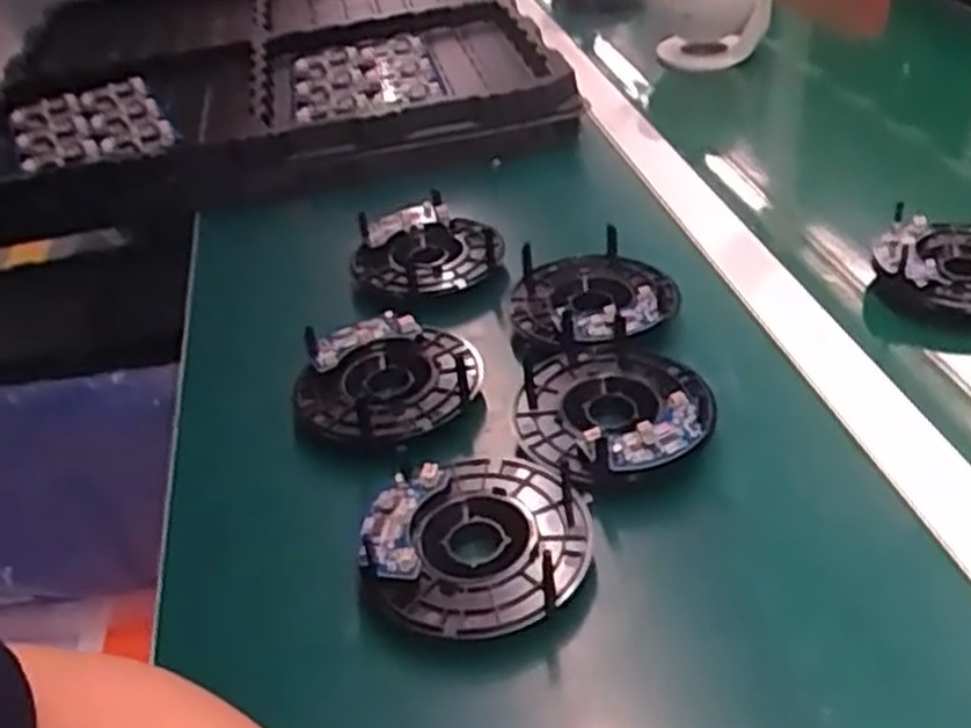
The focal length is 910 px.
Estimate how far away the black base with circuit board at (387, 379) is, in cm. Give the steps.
Edge pixels: (296, 380), (483, 380)
Real size ~ 10.2 cm
Size in the image = 483 - 296 = 187 px
Depth = focal length * real size / size in the image = 910 * 10.2 / 187 = 49.6 cm
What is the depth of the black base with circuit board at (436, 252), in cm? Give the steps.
Edge pixels: (354, 251), (505, 251)
Real size ~ 10.0 cm
Size in the image = 505 - 354 = 151 px
Depth = focal length * real size / size in the image = 910 * 10.0 / 151 = 60.3 cm
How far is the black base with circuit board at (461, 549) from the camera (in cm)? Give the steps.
Edge pixels: (358, 551), (593, 551)
Real size ~ 10.6 cm
Size in the image = 593 - 358 = 235 px
Depth = focal length * real size / size in the image = 910 * 10.6 / 235 = 41.0 cm
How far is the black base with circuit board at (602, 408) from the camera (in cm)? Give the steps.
Edge pixels: (514, 415), (716, 415)
Real size ~ 10.4 cm
Size in the image = 716 - 514 = 202 px
Depth = focal length * real size / size in the image = 910 * 10.4 / 202 = 46.9 cm
